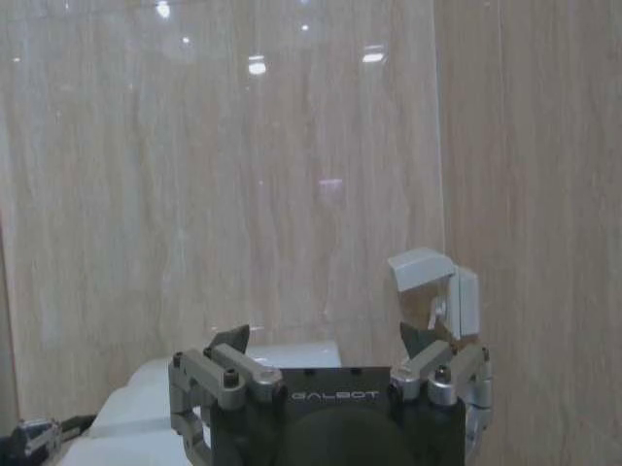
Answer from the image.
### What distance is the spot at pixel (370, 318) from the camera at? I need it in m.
0.737 m

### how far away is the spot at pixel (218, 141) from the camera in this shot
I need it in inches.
28.6 in

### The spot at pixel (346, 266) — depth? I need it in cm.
73.5 cm

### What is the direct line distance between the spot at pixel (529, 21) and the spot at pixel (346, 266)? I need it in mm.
464 mm

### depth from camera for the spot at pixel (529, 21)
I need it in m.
0.413 m

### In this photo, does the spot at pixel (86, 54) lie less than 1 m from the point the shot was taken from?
yes

